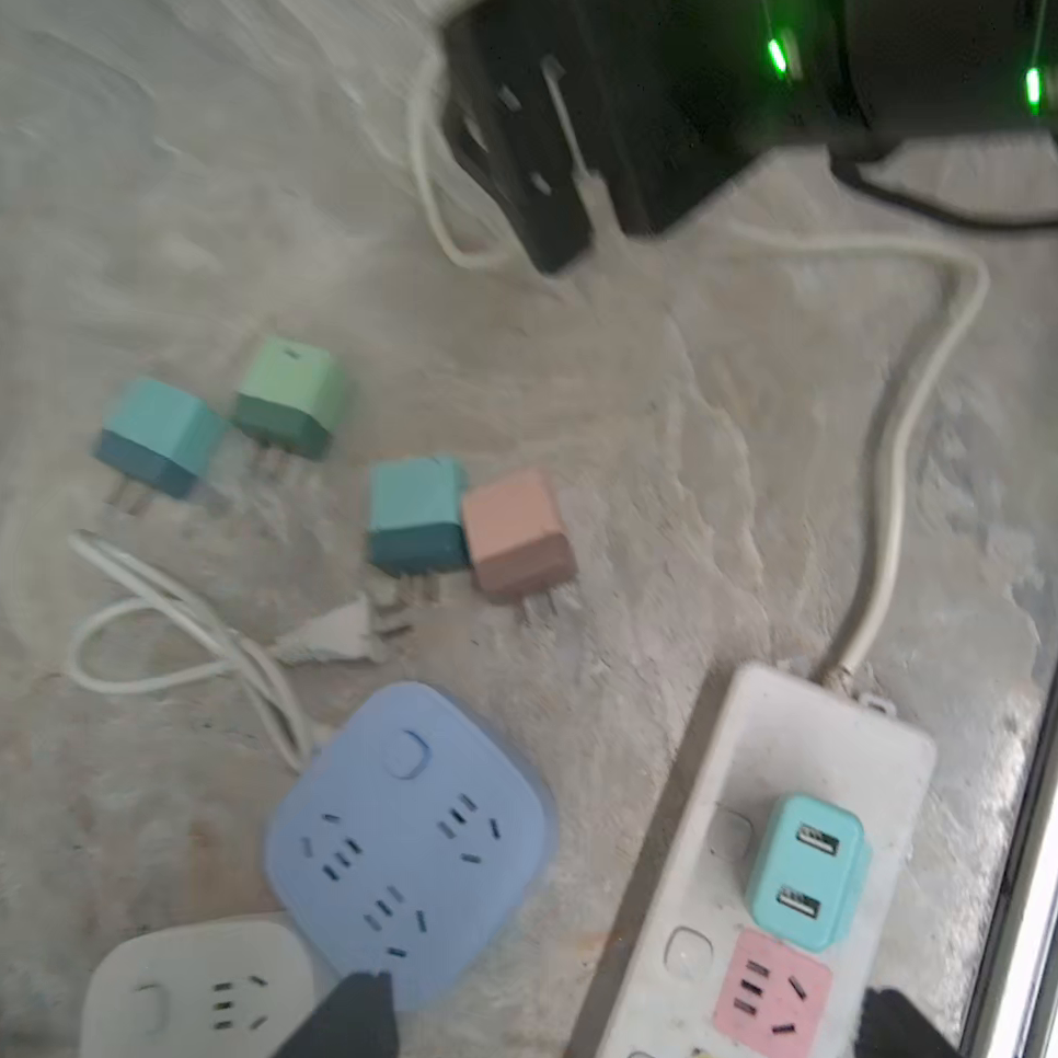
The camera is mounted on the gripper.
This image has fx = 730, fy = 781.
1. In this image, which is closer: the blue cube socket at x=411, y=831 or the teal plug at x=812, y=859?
the teal plug
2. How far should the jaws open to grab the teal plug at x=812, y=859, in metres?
roughly 0.031 metres
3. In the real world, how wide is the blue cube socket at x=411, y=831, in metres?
roughly 0.098 metres
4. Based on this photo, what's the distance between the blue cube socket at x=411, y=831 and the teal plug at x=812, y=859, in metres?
roughly 0.154 metres
